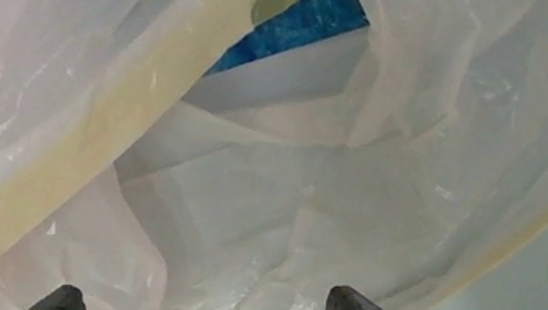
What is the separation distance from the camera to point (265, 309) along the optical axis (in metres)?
0.351

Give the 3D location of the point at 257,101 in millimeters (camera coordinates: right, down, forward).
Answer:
(-9, -26, 346)

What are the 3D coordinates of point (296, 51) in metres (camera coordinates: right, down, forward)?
(0.010, -0.050, 0.341)

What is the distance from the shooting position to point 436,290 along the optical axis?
31.9cm

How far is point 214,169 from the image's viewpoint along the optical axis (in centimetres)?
35.1

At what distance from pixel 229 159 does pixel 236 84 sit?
0.126 feet

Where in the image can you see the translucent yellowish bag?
(351, 156)

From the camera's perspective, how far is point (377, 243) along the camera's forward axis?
0.334 metres

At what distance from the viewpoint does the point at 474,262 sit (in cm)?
31.8

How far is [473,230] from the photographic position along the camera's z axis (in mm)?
319

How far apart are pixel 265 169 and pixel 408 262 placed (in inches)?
3.26

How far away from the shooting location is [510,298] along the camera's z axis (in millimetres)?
303

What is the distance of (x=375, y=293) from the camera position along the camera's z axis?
33.0 cm
